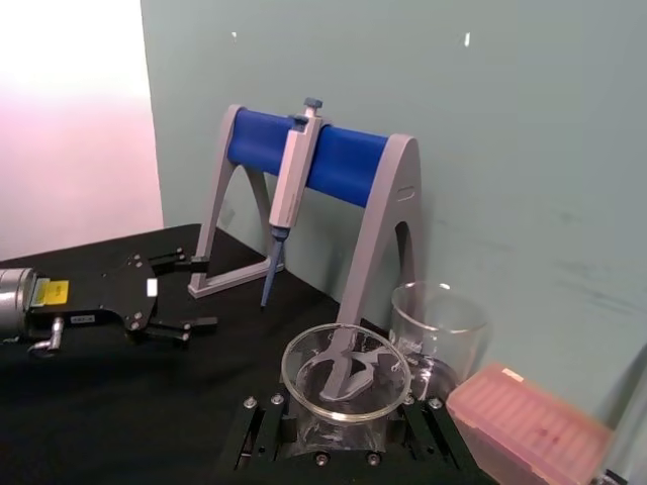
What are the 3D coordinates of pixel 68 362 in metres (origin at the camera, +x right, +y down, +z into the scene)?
(-0.284, 0.135, 0.444)

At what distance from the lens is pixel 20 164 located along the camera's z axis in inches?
33.66

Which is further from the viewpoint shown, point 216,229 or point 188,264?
point 216,229

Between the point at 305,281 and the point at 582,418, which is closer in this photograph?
the point at 582,418

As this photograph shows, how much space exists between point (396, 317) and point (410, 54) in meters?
0.279

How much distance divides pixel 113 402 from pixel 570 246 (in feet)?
1.509

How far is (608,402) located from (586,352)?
1.87 inches

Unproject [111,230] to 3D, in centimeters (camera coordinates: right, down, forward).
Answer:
(-54.4, -3.1, 102.9)

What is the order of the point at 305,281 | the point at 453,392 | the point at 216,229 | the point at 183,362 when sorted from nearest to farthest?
1. the point at 453,392
2. the point at 183,362
3. the point at 305,281
4. the point at 216,229

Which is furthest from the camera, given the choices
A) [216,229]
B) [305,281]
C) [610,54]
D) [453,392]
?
[216,229]

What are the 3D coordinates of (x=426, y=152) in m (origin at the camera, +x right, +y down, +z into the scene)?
(0.116, -0.100, 0.438)

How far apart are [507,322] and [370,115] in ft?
0.927

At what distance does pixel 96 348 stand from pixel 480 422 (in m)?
0.426

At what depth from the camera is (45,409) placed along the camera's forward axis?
1.256 feet

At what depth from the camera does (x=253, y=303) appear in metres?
0.585

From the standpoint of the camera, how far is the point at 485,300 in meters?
0.423

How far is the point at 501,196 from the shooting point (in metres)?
0.385

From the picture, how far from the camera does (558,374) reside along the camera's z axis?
38.3 centimetres

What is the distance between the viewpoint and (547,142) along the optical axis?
1.131 feet

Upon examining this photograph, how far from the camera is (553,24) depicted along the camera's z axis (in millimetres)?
321

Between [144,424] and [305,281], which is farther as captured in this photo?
[305,281]

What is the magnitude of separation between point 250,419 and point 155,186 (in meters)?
1.043

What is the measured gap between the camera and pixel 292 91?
22.93 inches
